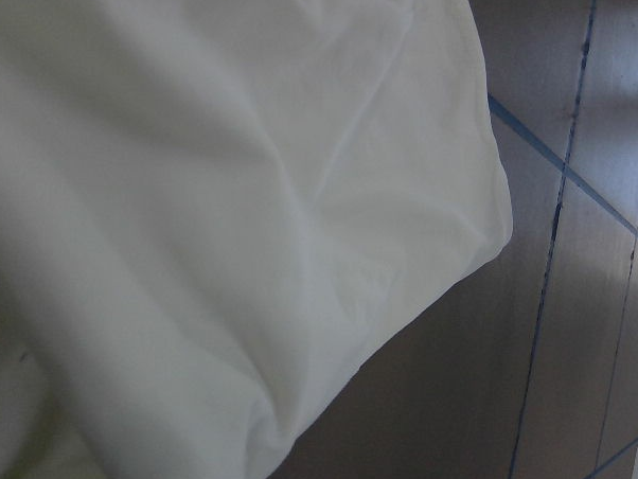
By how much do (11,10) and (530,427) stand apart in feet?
1.815

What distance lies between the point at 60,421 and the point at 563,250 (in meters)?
0.512

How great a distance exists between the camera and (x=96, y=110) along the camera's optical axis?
0.522ft

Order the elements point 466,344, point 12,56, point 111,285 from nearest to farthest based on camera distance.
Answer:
point 12,56
point 111,285
point 466,344

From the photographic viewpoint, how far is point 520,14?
0.388 m

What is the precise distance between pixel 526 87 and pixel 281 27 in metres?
0.277

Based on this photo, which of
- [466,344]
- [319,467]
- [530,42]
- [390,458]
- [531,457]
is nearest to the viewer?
[319,467]

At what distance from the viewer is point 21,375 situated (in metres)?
0.150

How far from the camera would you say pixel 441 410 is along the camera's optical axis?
360 mm

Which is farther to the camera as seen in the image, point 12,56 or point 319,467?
point 319,467

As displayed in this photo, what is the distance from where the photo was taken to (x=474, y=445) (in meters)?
0.410

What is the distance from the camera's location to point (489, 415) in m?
0.429

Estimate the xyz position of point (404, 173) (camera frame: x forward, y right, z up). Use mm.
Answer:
(286, 49, 38)

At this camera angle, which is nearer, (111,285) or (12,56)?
(12,56)

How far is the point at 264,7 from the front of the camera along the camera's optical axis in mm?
201

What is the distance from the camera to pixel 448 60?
0.307 m

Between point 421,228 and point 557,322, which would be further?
point 557,322

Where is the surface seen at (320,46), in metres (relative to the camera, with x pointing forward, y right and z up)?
(0.229, 0.001, 0.089)

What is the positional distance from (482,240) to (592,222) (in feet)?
1.112

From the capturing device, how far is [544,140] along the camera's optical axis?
0.454 metres

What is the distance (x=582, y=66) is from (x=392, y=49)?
1.148 feet

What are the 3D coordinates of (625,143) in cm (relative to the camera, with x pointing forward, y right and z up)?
(68.2, 42.7, 13.4)

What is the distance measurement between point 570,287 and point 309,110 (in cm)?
46.4
